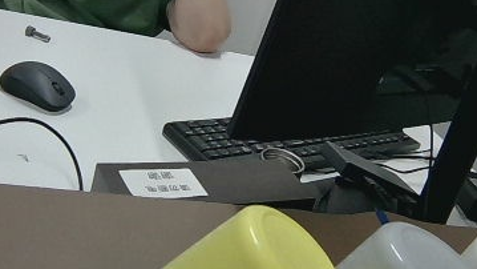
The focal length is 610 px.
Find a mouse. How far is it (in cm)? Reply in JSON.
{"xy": [33, 81], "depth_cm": 82.2}
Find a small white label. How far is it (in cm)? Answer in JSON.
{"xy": [173, 181], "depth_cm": 62.3}
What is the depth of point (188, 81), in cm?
104.1
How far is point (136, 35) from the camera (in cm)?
116.6
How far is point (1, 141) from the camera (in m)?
0.722
